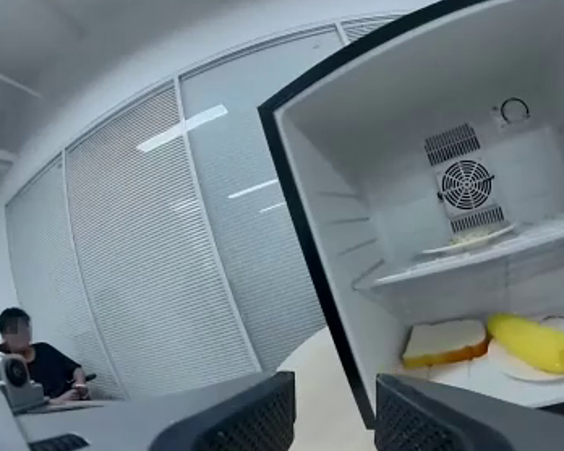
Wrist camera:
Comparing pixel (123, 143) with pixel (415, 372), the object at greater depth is pixel (123, 143).
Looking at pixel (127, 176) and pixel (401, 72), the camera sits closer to pixel (401, 72).
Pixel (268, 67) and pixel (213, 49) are 0.45 m apart.
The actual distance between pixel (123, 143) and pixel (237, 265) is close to 1.20 m.
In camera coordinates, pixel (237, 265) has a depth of 1.35 m.
